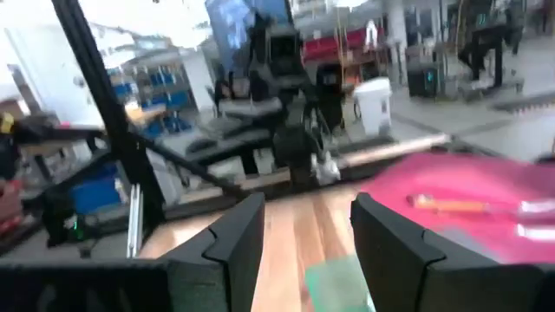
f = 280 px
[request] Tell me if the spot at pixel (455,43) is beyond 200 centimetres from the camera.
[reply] Yes.
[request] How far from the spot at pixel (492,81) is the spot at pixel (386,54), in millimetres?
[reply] ~1644 millimetres.
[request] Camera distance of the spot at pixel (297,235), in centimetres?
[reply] ~50.3 centimetres.
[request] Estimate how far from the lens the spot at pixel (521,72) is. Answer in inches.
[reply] ~162.4 inches.
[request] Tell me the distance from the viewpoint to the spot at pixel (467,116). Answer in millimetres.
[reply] ~3403 millimetres.
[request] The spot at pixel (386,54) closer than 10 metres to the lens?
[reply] Yes.
